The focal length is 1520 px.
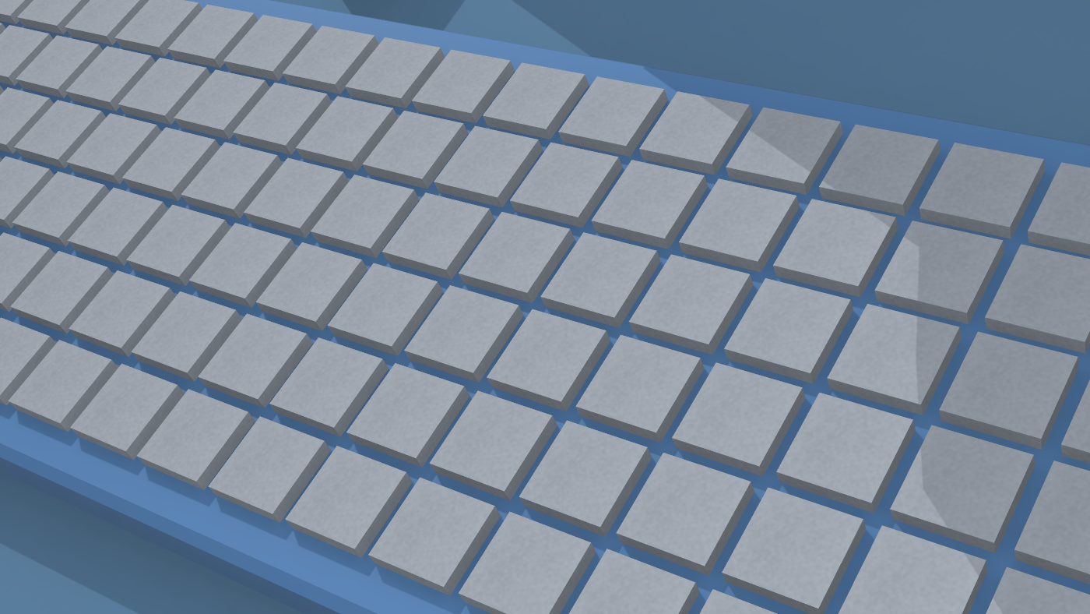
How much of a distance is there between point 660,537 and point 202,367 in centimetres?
10.5

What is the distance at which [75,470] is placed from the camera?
0.288 metres

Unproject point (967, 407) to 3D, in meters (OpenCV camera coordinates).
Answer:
(0.065, 0.016, 0.234)

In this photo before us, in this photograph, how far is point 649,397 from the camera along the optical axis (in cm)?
25.4

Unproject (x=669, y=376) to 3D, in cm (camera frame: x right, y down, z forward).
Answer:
(2.1, 1.2, 25.5)

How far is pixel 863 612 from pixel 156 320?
0.520 feet

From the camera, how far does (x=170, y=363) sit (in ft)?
0.965

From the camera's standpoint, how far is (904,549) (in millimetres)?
222

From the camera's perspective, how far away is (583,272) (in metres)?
0.276

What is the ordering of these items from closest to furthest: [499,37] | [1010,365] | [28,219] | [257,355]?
[1010,365] < [257,355] < [28,219] < [499,37]

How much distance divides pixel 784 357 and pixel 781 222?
3.0 centimetres

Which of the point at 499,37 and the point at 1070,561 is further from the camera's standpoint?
the point at 499,37

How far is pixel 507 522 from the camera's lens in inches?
9.71

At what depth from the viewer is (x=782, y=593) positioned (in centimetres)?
22.4

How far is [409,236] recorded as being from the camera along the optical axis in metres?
0.296

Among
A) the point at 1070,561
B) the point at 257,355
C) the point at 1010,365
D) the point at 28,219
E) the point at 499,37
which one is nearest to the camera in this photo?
the point at 1070,561

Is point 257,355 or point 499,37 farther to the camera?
point 499,37

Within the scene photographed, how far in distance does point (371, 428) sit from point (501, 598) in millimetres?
45

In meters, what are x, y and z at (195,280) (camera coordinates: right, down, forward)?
(-0.071, -0.005, 0.307)

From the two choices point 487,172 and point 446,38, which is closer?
point 487,172

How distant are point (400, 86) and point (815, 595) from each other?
0.155 metres

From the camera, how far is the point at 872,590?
220 millimetres
